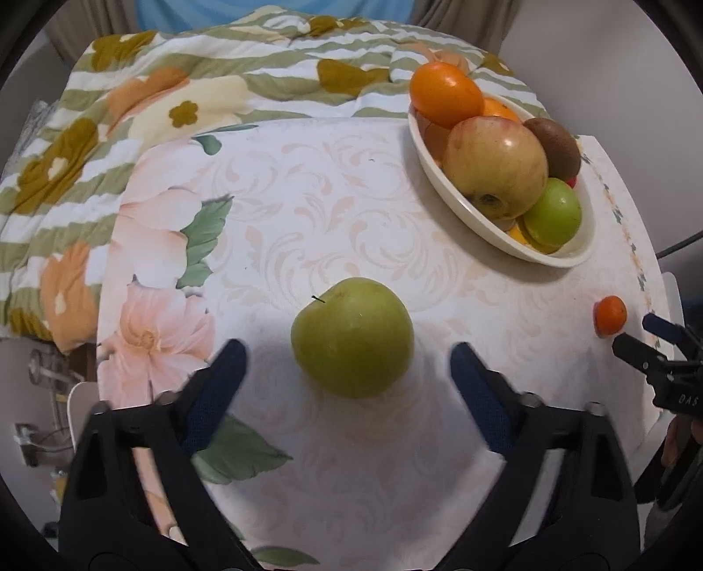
**Question:** When the green fruit near 352,340 is moved to the kiwi near 560,147, does it go right or left in the photo?
**Answer:** right

**Question:** is a 4 in opening between the fingers too small for the green fruit near 352,340? Write 1 for yes and 0 for no.
**Answer:** 0

**Question:** If the robot picked up the bowl near 577,251 and set it down at the green fruit near 352,340, would the object move farther from the camera or closer to the camera?
**Answer:** closer

**Question:** For the green fruit near 352,340, the stationary target, which direction must the bowl near 577,251 be moved horizontally in the image?
**Answer:** left

**Question:** in the photo, does the bowl near 577,251 have to go down or up to get to the green fruit near 352,340?
**Answer:** down

**Question:** Assuming the kiwi near 560,147 stays put, should the bowl near 577,251 be carried down or up in the picture to reach it?
**Answer:** up

